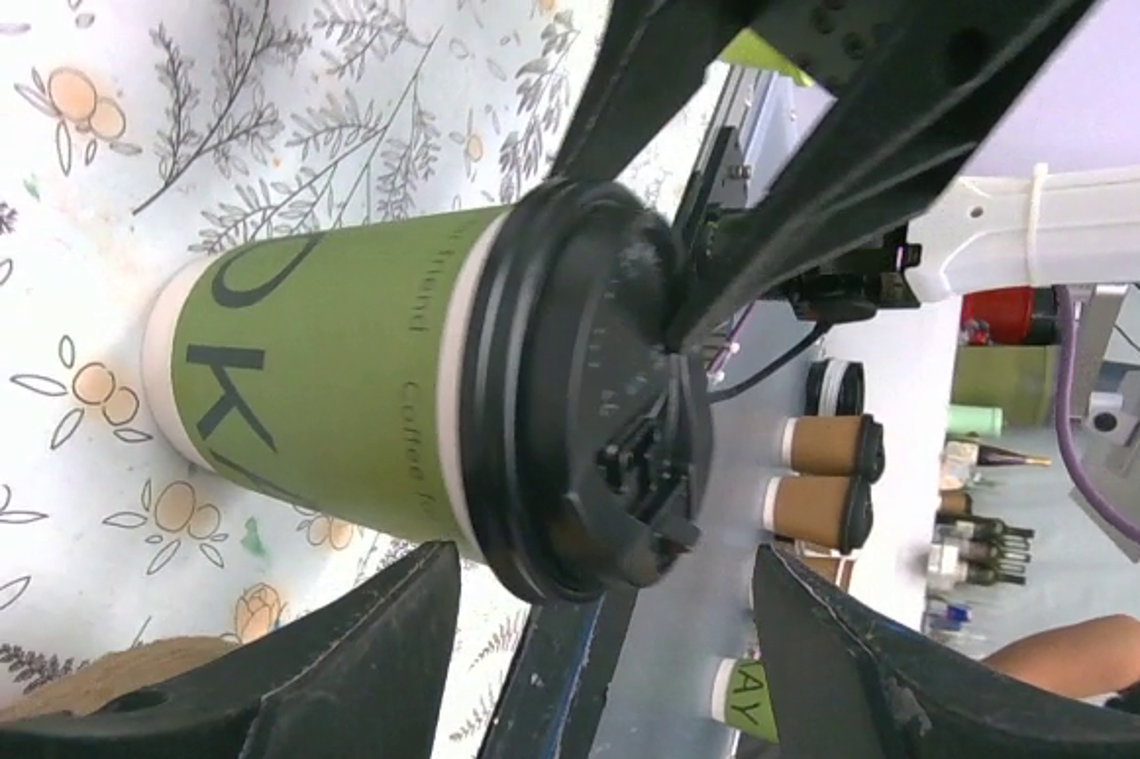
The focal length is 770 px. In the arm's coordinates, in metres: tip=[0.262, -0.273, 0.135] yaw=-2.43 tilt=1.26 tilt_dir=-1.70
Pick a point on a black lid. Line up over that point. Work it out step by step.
Black lid: at (585, 422)
Spot straight below the gripper: (605, 562)
Gap right in the picture ≈ -0.008 m
Gap up in the picture ≈ 0.028 m
Picture right, in the arm's axes = (cos(yaw), sin(yaw)) = (cos(-2.43), sin(-2.43)) = (-0.757, -0.653)
Picture up, in the arm's axes = (-sin(yaw), cos(yaw)) = (0.653, -0.757)
Move = gap right · picture right + gap up · picture up = -0.008 · (-0.757, -0.653) + 0.028 · (0.653, -0.757) = (0.024, -0.016) m
Goal = tip + move = (0.262, -0.273) + (0.024, -0.016) = (0.286, -0.289) m
Distance to move = √(0.024² + (-0.016)²) = 0.029 m
Already lined up (within 0.02 m)? 0.029 ≥ 0.02, so no
